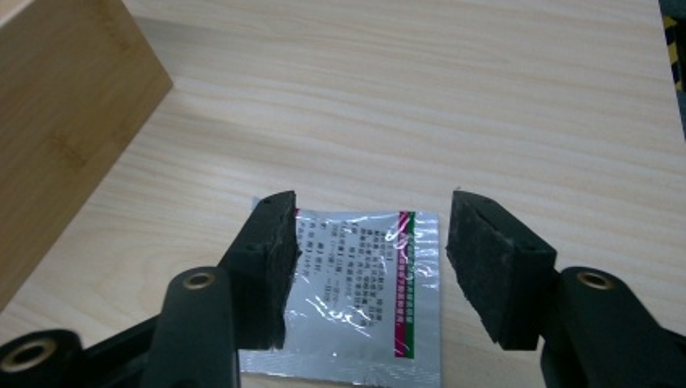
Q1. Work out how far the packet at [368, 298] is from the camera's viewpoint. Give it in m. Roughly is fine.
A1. 0.14

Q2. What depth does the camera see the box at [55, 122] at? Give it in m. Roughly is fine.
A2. 0.15

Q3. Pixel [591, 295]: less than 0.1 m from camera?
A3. Yes

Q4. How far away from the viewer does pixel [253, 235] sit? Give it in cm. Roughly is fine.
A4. 8

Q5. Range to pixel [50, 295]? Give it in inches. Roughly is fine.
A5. 6

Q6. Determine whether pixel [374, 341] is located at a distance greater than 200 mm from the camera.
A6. No

